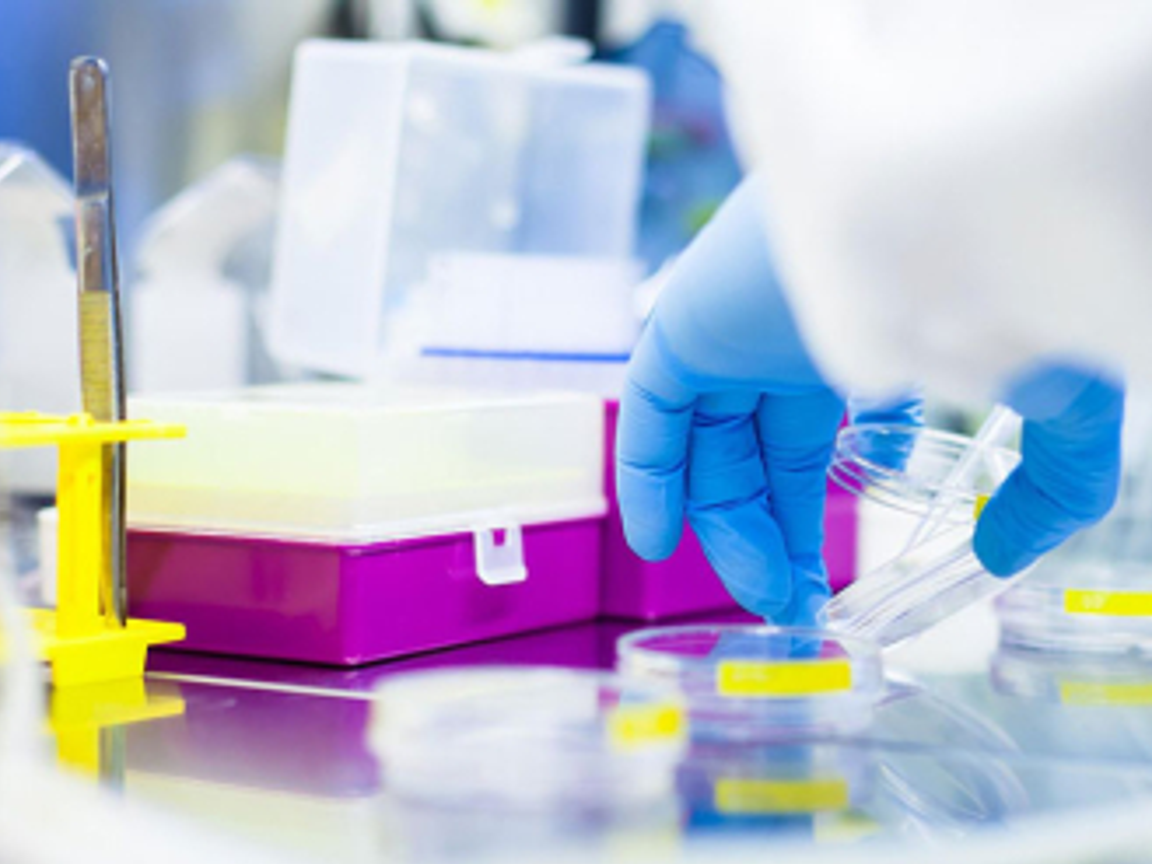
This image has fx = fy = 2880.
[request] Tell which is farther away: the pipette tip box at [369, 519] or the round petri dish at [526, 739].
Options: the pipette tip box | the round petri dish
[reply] the pipette tip box
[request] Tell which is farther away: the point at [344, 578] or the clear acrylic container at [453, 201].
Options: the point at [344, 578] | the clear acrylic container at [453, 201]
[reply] the clear acrylic container at [453, 201]
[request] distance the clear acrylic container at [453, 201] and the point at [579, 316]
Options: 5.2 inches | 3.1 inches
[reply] 5.2 inches
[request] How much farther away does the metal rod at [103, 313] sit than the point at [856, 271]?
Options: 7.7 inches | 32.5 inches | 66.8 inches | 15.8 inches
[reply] 7.7 inches
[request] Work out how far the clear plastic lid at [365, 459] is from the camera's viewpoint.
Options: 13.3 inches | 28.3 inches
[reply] 28.3 inches
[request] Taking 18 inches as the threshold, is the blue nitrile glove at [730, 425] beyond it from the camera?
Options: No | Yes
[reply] Yes
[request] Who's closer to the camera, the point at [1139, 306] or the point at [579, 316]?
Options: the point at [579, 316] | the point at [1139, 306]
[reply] the point at [1139, 306]
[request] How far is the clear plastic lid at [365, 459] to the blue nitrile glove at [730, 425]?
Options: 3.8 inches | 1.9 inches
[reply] 3.8 inches
